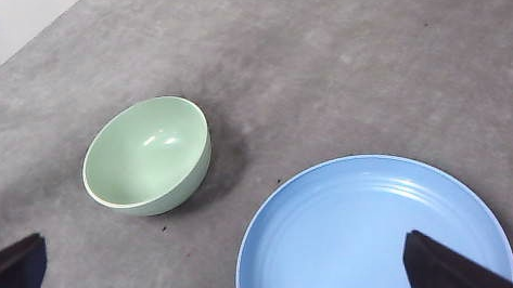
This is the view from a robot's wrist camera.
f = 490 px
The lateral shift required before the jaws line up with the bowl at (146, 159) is 88 mm left.
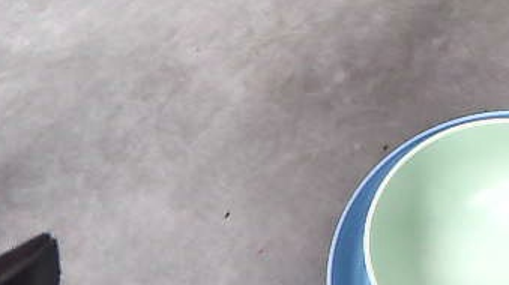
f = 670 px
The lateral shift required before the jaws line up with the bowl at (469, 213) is 98 mm right.
